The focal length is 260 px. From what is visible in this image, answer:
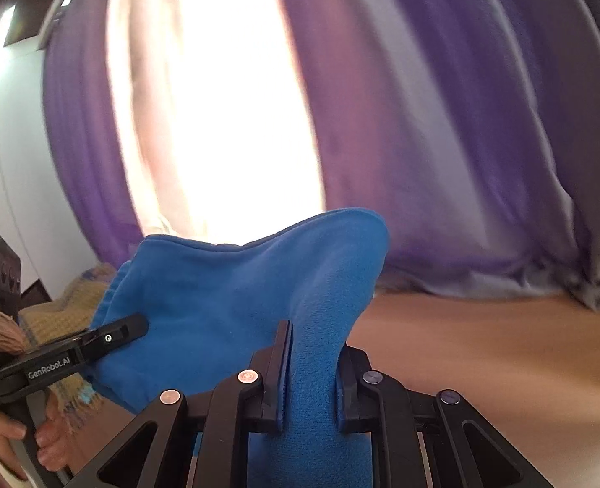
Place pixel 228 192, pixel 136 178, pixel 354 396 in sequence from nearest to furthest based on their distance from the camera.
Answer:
1. pixel 354 396
2. pixel 228 192
3. pixel 136 178

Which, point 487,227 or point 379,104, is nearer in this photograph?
point 379,104

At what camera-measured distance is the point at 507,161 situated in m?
0.285

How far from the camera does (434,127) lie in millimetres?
264

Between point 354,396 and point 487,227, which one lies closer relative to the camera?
point 354,396

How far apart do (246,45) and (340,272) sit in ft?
1.281

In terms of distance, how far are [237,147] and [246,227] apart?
15.7 cm

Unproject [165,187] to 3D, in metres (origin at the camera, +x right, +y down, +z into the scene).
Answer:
(-0.246, -0.105, 0.416)

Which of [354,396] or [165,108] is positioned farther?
[165,108]

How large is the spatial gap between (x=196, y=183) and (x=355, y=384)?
1.505 feet

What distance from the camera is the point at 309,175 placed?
1.420 feet

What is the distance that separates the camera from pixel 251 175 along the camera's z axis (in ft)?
1.425

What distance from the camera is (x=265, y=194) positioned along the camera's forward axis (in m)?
0.453

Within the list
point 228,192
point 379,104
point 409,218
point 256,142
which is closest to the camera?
point 379,104

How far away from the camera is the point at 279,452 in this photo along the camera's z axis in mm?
61

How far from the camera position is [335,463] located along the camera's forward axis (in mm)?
57

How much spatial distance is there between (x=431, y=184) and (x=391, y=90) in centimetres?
13.3

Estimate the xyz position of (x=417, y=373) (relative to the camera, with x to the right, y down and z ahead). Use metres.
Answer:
(0.165, 0.182, 0.301)

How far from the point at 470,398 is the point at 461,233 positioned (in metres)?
0.240

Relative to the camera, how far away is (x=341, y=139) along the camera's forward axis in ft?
1.219

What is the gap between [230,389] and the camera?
0.215 feet

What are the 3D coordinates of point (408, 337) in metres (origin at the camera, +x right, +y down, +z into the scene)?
(0.174, 0.148, 0.365)

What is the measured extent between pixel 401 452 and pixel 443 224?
350 millimetres
